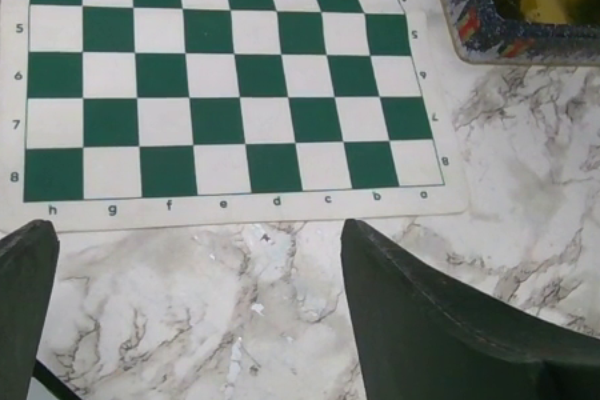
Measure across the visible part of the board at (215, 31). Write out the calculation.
Actual size ≈ 33.2 cm
Opposite edges: (0, 39), (425, 25)
Size in the image = √((425 − 0)² + (39 − 25)²) = 425 px
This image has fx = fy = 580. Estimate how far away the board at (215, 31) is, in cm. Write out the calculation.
Depth = focal length × actual size ÷ size in the image = 580 × 33.2 ÷ 425 = 45.3 cm
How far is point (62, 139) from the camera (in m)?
0.39
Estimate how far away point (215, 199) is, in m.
0.39
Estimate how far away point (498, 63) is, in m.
0.48
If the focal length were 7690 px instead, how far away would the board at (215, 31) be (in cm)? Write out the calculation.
Depth = focal length × actual size ÷ size in the image = 7690 × 33.2 ÷ 425 = 600.7 cm
